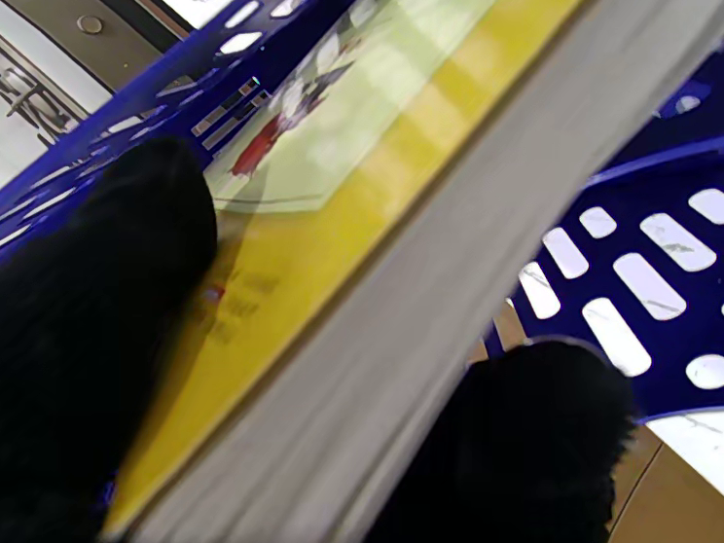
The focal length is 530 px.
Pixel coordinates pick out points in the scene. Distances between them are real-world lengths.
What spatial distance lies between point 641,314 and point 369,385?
167 millimetres

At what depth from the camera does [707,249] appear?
8.09 inches

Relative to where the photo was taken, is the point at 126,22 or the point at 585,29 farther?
the point at 126,22

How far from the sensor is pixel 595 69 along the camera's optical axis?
72mm

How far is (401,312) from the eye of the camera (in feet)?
0.210

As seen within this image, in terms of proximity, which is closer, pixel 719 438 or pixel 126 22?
pixel 719 438

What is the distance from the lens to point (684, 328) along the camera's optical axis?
0.183 m

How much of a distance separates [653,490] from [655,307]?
0.524 m

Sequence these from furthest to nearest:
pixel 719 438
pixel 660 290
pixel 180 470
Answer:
pixel 719 438 > pixel 660 290 > pixel 180 470

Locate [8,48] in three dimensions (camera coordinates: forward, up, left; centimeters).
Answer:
(52.5, 23.5, 37.0)

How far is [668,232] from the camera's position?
22.6 centimetres

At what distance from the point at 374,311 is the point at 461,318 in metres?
0.012

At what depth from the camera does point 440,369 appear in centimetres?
6.6

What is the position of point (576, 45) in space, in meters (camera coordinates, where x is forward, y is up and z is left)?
(0.071, 0.027, -0.026)

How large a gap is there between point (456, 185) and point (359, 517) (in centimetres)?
4.1

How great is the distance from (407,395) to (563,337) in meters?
0.166

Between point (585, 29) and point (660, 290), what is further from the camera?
point (660, 290)

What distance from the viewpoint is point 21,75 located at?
0.516 meters

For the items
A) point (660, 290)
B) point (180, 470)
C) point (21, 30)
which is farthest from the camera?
point (21, 30)

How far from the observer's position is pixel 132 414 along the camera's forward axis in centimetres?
6.3

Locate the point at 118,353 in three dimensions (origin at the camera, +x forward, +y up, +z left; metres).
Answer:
(0.062, -0.010, 0.030)

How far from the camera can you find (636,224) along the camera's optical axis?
0.241 m

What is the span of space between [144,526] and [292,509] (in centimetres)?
1.6
